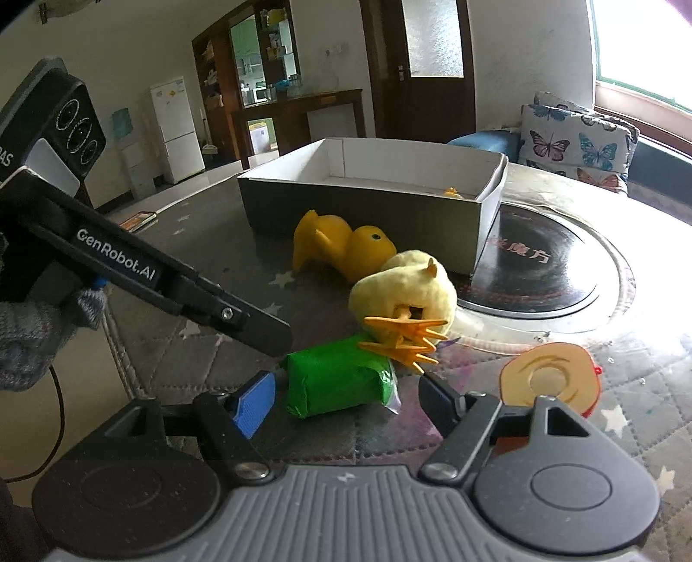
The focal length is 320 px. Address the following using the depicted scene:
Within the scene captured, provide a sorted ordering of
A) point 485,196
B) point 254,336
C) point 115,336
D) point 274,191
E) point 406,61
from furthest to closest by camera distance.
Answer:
point 406,61 → point 274,191 → point 115,336 → point 485,196 → point 254,336

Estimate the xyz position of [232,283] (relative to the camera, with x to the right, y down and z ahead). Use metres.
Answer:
(-0.110, -0.015, 0.302)

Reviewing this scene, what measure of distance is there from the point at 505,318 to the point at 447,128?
2340 mm

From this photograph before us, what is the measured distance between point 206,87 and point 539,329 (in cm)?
482.8

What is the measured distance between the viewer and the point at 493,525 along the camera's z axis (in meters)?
0.038

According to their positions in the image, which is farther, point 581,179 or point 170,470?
point 581,179

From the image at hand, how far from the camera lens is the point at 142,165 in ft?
11.157

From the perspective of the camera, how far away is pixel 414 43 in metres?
1.922

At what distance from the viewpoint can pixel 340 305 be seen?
10.15 inches

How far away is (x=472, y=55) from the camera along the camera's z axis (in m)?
1.479

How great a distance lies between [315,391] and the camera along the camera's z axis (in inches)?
6.49

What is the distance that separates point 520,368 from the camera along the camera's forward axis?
157 mm

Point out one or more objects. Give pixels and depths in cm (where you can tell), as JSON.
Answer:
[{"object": "black glass disc", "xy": [540, 268]}, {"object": "green packet", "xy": [341, 376], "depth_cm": 16.6}, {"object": "yellow rubber duck", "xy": [346, 246], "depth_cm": 25.6}, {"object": "yellow plush chick", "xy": [406, 289], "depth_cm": 17.7}, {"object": "grey box", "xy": [368, 212], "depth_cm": 28.1}]

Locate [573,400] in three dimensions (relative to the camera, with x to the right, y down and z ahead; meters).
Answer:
(0.113, 0.051, 0.124)

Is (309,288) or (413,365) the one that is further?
(309,288)

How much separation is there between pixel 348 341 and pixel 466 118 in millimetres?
2212

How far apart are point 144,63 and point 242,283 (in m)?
4.677

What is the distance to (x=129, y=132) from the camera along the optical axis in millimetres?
3078
